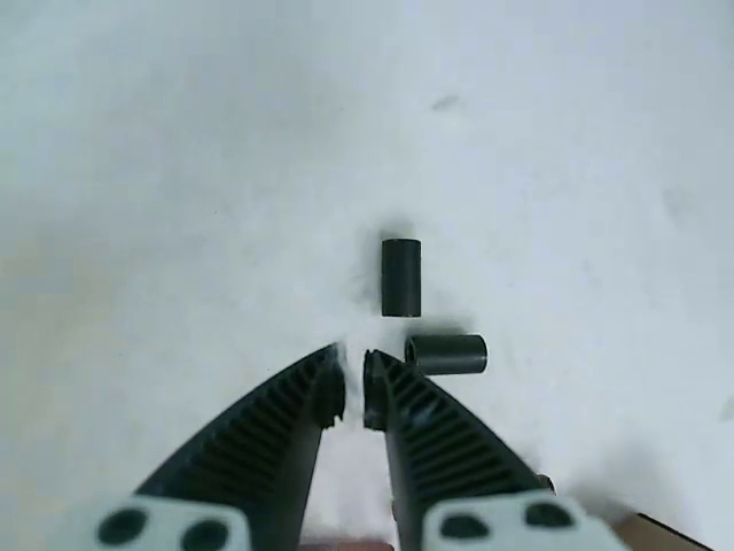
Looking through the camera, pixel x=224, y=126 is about 22.2 cm away.
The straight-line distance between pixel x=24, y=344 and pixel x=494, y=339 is 19.8 cm.
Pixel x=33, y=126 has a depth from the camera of 20.6 cm.
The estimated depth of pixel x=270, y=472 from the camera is 8.9 cm.
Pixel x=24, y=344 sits 20.3 cm from the camera.
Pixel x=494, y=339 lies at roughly 24.4 cm from the camera.
